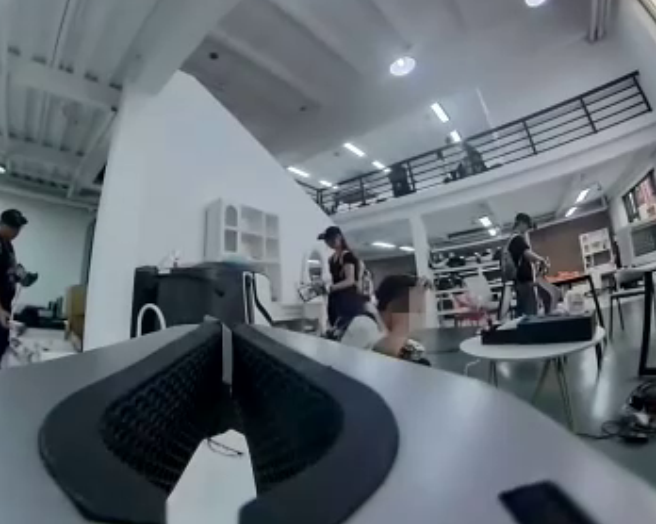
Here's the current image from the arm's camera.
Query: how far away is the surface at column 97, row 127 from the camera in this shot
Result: roughly 77.1 in
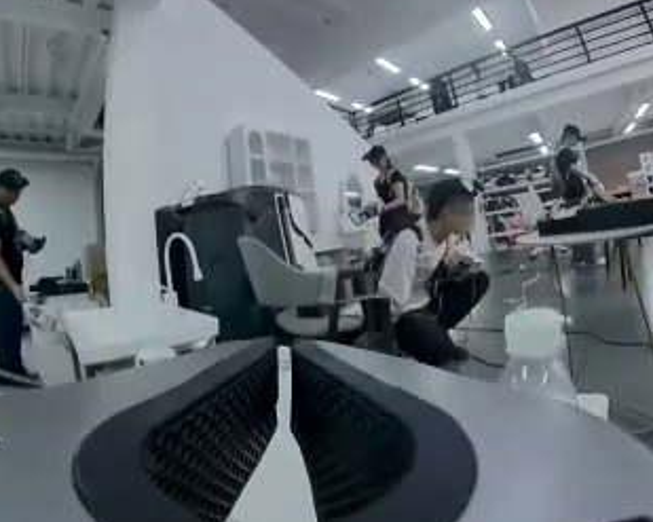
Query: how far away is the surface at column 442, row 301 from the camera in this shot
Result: roughly 64.3 in
